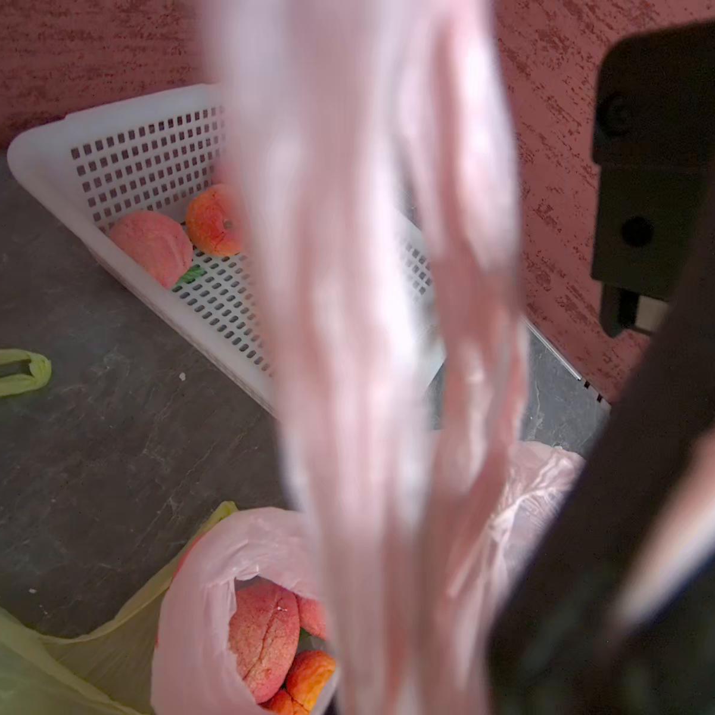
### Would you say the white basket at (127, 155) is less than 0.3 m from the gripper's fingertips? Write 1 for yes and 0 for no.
0

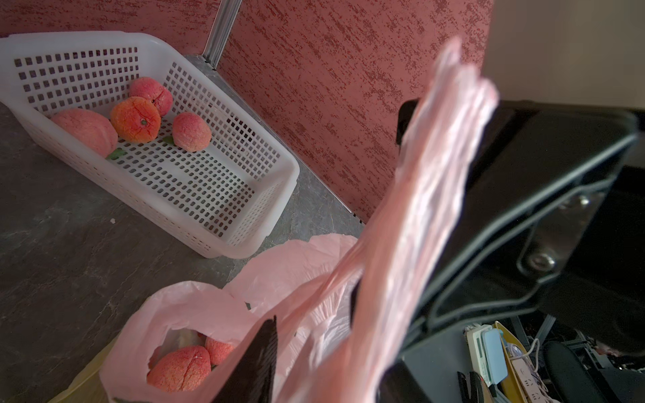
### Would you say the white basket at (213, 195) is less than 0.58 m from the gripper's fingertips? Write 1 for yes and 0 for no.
1

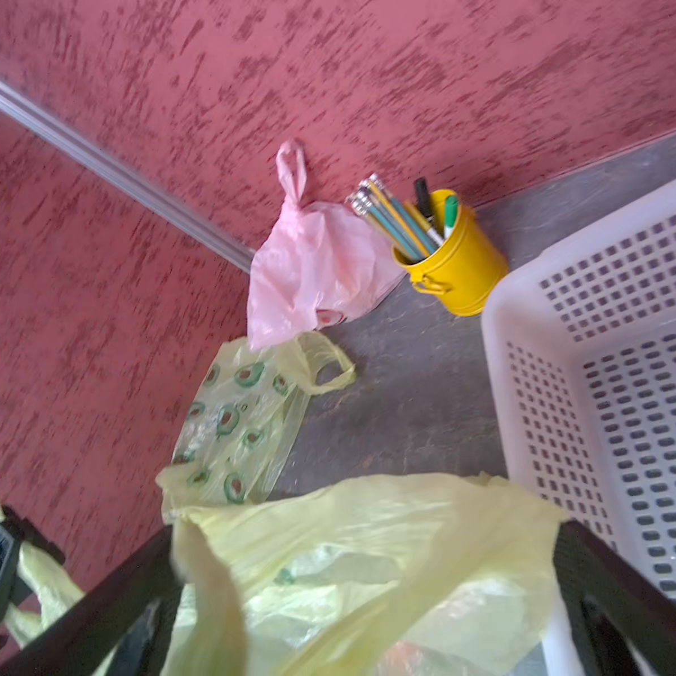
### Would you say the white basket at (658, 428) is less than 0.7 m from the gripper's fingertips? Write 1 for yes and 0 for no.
1

